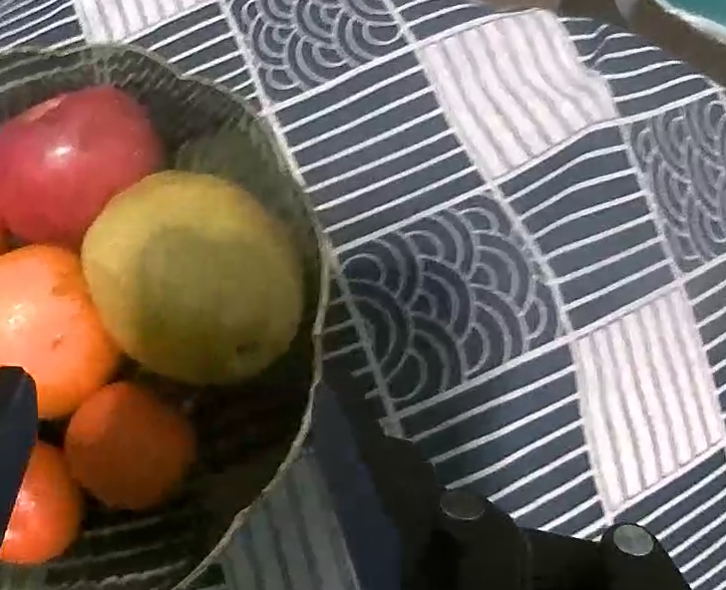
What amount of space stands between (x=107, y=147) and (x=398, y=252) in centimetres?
11.9

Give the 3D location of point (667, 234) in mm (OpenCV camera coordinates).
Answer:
(140, -22, 253)

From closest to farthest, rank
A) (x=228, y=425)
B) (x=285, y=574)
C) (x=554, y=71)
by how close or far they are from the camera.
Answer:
(x=285, y=574) → (x=228, y=425) → (x=554, y=71)

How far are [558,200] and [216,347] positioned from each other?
0.152 metres

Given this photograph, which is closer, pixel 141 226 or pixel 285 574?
pixel 141 226

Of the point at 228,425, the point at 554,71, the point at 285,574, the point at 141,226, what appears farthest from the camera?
the point at 554,71

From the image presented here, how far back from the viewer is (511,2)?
1.933 ft

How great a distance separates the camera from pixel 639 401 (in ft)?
0.765

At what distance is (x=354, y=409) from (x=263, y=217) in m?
0.094

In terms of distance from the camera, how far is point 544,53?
26.2cm

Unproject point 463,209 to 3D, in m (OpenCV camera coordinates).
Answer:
(0.042, -0.033, 0.248)

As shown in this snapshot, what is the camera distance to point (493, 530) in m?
0.081

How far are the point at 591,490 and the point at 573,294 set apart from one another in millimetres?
75

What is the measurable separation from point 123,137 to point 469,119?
14.5 cm

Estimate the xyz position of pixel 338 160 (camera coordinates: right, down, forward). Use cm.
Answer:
(-1.0, -5.7, 26.0)

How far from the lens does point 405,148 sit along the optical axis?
0.258m

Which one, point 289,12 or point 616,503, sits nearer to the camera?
point 616,503

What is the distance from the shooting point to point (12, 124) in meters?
0.206

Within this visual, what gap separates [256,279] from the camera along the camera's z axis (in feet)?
0.570

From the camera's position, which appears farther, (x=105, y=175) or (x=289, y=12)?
(x=289, y=12)

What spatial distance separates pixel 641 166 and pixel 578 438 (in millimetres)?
120

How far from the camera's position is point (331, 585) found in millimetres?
195

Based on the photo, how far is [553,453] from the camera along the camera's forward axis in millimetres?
218
